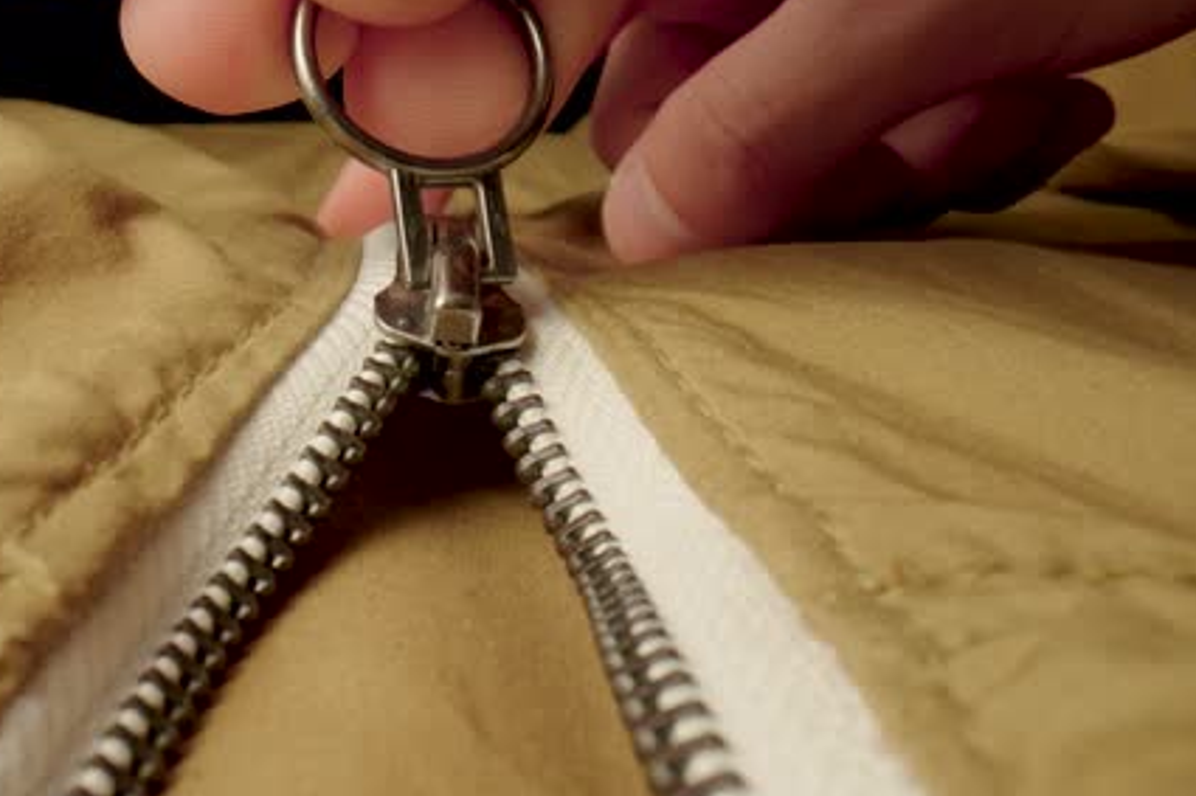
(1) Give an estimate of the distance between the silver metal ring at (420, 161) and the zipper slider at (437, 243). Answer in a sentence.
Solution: The estimated distance from the zipper slider at (437, 243) to the silver metal ring at (420, 161) is 7 mm.
